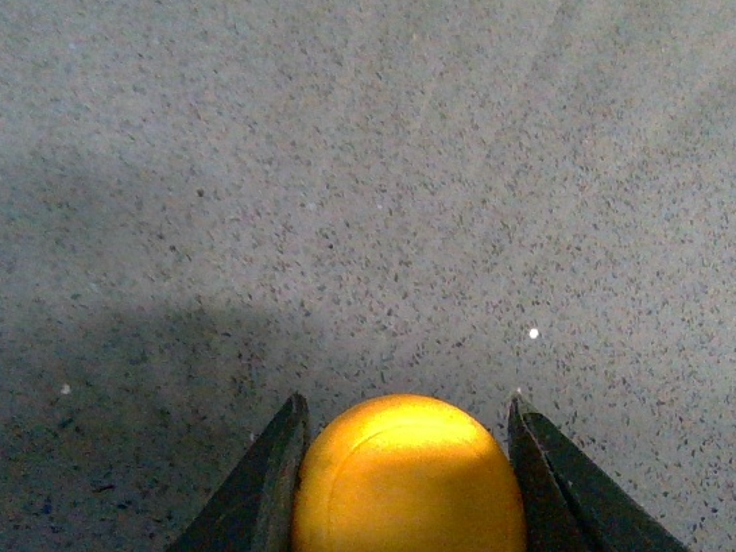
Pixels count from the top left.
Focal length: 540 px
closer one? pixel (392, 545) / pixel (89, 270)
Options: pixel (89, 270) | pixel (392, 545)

pixel (392, 545)

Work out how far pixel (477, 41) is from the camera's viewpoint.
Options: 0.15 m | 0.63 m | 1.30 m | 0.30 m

0.30 m

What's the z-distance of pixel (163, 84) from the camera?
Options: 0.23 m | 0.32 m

0.23 m

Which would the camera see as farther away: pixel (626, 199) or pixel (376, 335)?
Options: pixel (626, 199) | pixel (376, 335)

pixel (626, 199)

